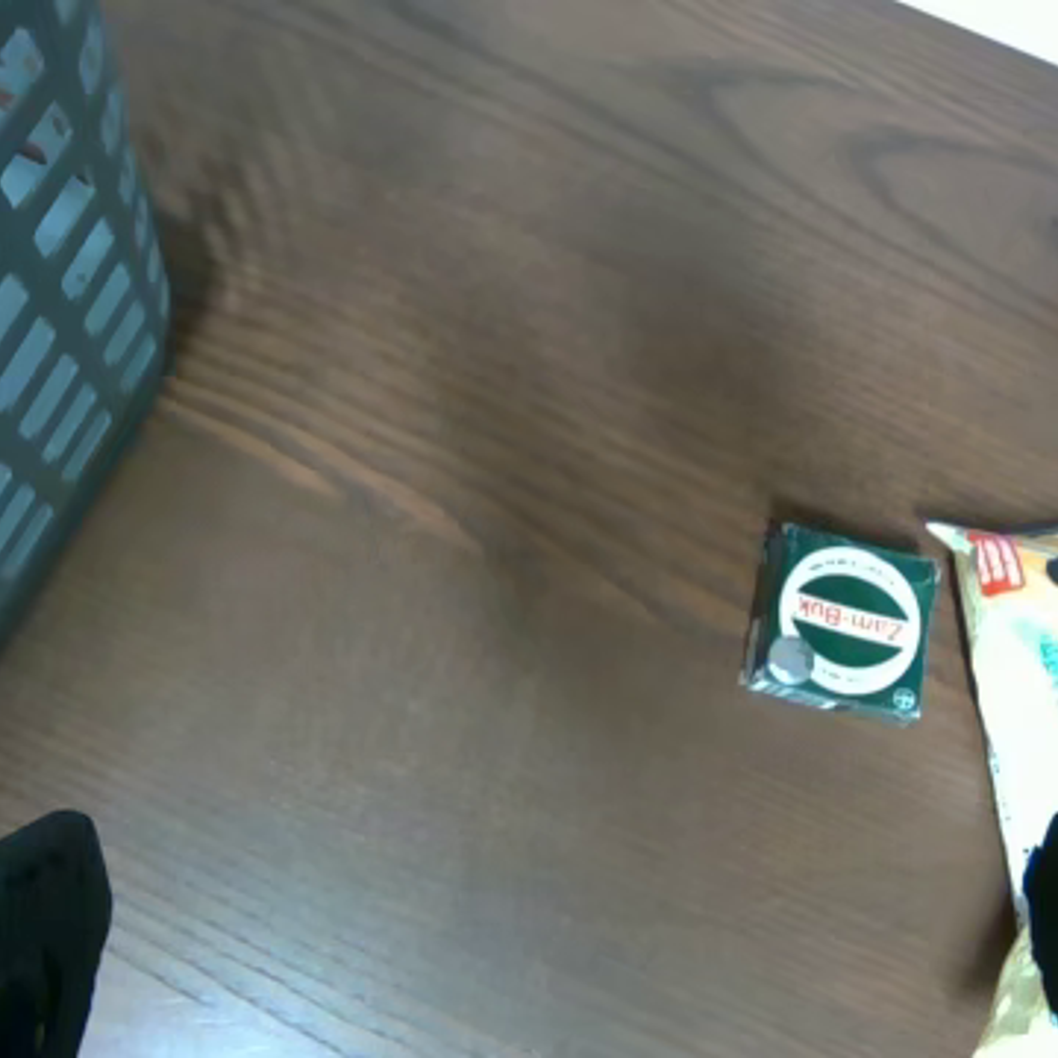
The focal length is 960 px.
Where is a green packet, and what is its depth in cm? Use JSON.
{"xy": [841, 592], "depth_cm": 35.9}
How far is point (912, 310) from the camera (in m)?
0.432
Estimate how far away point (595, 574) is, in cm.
38.0
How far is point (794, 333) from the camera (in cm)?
42.2
